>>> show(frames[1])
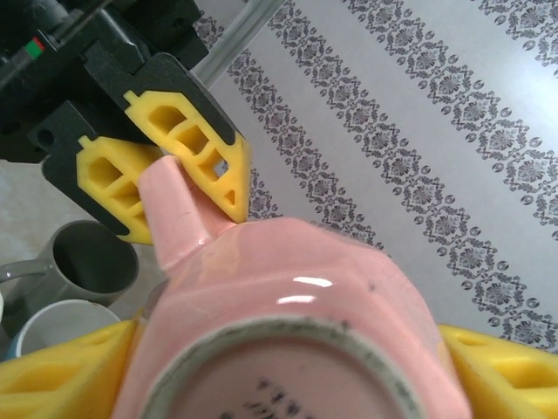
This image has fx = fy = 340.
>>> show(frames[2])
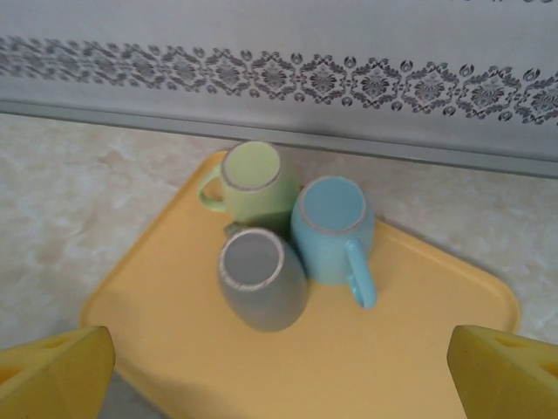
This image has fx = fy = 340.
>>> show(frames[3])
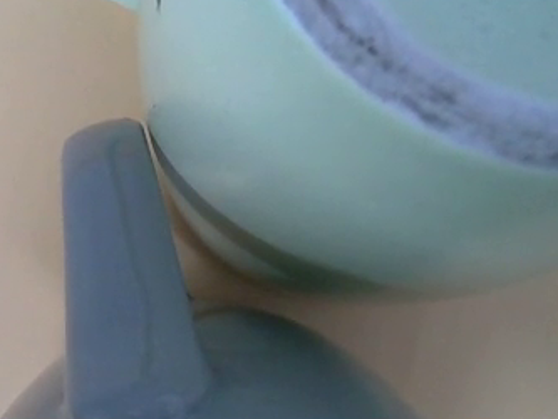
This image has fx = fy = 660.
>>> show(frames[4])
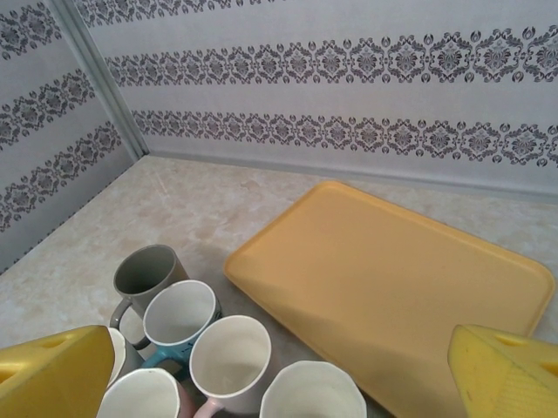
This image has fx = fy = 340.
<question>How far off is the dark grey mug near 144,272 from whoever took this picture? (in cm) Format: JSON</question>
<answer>{"estimate_cm": 45.7}</answer>
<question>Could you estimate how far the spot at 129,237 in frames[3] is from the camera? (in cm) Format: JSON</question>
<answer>{"estimate_cm": 8.3}</answer>
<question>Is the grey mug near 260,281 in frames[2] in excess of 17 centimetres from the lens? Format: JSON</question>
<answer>{"estimate": true}</answer>
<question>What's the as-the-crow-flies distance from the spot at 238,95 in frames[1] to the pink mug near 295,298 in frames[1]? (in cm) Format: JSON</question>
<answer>{"estimate_cm": 76.3}</answer>
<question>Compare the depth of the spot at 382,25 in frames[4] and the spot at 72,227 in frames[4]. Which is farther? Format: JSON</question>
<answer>{"estimate": "spot at 72,227 in frames[4]"}</answer>
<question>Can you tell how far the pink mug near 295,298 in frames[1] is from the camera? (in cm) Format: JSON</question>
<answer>{"estimate_cm": 6.2}</answer>
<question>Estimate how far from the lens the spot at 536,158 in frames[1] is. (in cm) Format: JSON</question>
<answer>{"estimate_cm": 47.9}</answer>
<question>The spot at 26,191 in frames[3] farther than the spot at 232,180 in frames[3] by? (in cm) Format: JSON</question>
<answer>{"estimate_cm": 6.4}</answer>
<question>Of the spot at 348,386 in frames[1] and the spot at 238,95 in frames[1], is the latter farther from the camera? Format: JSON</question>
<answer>{"estimate": true}</answer>
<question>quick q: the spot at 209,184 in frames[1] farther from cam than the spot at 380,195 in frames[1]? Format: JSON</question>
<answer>{"estimate": false}</answer>
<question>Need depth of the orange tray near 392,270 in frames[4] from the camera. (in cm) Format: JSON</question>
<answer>{"estimate_cm": 47.8}</answer>
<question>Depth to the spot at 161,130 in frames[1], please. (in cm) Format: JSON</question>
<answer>{"estimate_cm": 12.4}</answer>
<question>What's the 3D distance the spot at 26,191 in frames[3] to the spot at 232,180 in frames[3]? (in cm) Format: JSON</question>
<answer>{"estimate_cm": 8.2}</answer>
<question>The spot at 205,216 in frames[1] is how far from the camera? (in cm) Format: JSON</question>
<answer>{"estimate_cm": 12.0}</answer>
